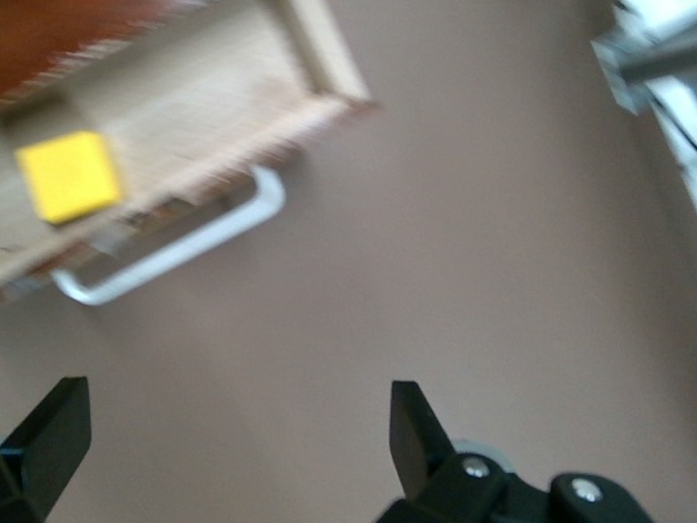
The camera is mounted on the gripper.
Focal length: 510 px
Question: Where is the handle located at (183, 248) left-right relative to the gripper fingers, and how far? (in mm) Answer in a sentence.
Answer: My estimate is 56 millimetres left.

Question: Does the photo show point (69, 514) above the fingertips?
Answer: No.

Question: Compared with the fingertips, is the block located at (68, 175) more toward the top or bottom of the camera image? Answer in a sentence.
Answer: The block located at (68, 175) is nearer the top of the camera image than the fingertips.

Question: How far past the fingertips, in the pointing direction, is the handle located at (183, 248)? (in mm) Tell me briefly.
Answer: Roughly 206 millimetres.

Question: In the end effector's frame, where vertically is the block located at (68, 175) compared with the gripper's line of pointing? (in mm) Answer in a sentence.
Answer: The block located at (68, 175) is 61 millimetres up.

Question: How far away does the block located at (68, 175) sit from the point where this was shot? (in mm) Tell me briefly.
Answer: Around 320 millimetres.

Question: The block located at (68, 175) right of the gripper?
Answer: no

